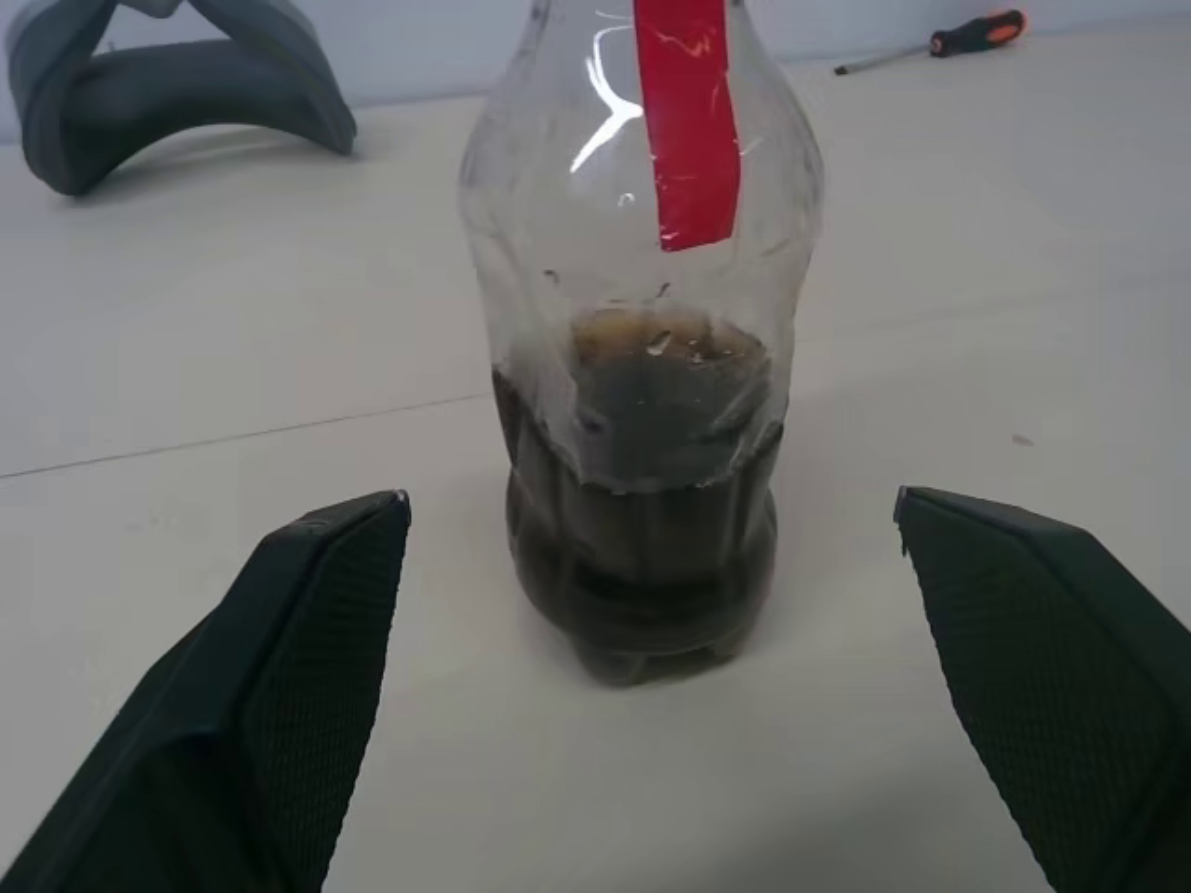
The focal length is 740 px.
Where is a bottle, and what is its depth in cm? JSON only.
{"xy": [700, 181], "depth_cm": 9.8}
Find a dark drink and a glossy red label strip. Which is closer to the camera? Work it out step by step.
Dark drink: pixel (642, 521), depth ≈ 13.5 cm
Glossy red label strip: pixel (680, 32), depth ≈ 9.0 cm
Compare the depths: 9.0 < 13.5
Closer: glossy red label strip
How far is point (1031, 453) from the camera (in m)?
0.220
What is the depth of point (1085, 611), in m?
0.066
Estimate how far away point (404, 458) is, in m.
0.233
